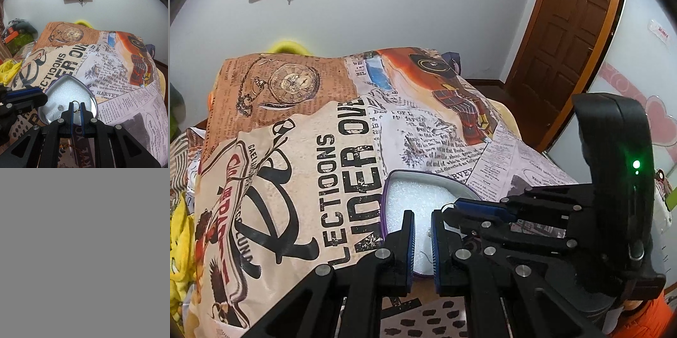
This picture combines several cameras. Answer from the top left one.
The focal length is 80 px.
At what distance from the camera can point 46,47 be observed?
0.36 meters

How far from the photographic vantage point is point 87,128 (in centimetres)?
7.2

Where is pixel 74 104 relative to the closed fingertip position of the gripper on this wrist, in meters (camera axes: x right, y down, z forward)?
(-0.003, -0.004, 0.007)

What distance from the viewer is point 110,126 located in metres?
0.07

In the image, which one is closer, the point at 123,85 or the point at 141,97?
the point at 141,97

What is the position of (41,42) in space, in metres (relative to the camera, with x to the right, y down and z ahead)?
(-0.256, -0.261, 0.399)

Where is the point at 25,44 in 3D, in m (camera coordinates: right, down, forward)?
(-1.082, -0.761, 1.068)

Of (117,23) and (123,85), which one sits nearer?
(123,85)

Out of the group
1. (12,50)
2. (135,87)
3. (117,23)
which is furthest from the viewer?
(12,50)

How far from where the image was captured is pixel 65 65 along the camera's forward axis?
0.686 ft

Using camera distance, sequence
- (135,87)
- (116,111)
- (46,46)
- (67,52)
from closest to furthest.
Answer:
1. (116,111)
2. (135,87)
3. (67,52)
4. (46,46)

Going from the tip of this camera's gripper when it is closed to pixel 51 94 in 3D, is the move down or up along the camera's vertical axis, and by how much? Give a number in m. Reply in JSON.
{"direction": "up", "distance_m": 0.019}

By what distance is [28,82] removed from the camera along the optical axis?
0.18 metres

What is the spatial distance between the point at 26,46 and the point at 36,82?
3.168 ft

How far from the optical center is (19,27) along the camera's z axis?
773 millimetres

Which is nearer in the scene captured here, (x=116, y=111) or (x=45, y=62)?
(x=116, y=111)

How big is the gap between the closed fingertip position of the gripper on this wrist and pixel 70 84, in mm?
48

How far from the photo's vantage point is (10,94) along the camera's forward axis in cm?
6.4

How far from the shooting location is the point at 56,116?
120 mm

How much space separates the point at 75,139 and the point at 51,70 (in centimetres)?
18.0

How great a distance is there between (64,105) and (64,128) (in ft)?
0.22

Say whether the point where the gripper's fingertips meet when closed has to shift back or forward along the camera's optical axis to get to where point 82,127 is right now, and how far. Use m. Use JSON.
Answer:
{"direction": "back", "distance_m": 0.055}

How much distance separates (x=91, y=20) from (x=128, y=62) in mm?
1101

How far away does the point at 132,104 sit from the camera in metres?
0.14

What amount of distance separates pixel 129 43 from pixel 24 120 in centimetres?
59.0

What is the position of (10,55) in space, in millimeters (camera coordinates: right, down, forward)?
(-1543, -641, 1074)

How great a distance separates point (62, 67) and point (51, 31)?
15.72 inches
